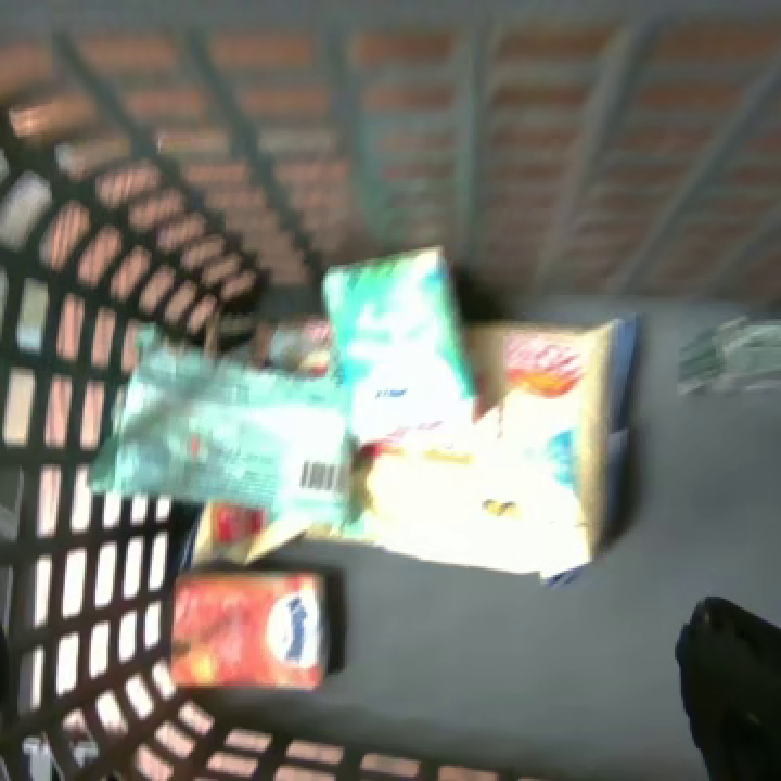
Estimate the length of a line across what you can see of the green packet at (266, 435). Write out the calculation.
Physical span ≈ 9.9 cm
Edge pixels: (122, 409), (348, 450)
Apparent span = sqrt((348 - 122)^2 + (450 - 409)^2) = 230 px
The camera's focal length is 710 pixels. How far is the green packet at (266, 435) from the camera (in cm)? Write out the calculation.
Depth = focal length * physical span / apparent span = 710 * 9.9 / 230 = 30.6 cm
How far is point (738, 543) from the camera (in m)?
0.336
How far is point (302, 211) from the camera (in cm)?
27.4
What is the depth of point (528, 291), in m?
0.342
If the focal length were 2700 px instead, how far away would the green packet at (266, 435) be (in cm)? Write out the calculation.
Depth = focal length * physical span / apparent span = 2700 * 9.9 / 230 = 116.2 cm
